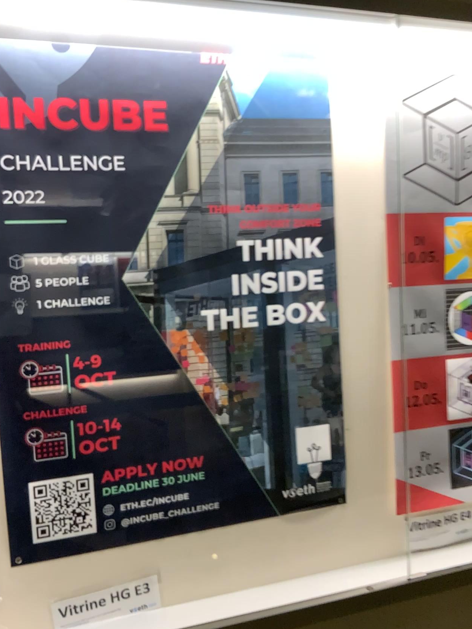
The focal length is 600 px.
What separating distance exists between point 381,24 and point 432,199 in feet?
1.54

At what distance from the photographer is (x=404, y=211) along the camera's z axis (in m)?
1.62

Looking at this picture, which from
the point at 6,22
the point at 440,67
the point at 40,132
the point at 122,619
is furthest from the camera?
the point at 440,67

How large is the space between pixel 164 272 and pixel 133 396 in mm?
298

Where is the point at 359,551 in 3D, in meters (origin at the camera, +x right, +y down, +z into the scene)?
(0.33, 0.64, 1.64)

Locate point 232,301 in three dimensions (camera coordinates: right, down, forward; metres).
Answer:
(-0.01, -0.03, 1.47)

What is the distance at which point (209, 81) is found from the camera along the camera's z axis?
141cm

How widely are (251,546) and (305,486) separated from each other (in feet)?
0.66

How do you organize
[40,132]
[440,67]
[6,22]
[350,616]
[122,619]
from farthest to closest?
[350,616] > [440,67] > [122,619] > [40,132] > [6,22]

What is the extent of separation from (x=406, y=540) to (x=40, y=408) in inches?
41.6

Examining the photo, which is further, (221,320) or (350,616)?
(350,616)

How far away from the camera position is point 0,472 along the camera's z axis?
1.32 m

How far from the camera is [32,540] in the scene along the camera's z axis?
135cm

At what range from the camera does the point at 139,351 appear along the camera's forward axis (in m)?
1.41

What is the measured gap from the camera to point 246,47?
55.9 inches

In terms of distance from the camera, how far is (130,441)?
4.64 ft

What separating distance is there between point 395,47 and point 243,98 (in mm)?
385

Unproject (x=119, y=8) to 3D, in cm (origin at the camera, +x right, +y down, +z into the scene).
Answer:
(-24, -63, 124)

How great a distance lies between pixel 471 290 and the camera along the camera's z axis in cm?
169

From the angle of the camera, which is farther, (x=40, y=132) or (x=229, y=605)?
(x=229, y=605)

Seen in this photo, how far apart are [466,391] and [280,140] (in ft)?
2.84

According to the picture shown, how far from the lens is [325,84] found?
1523 millimetres
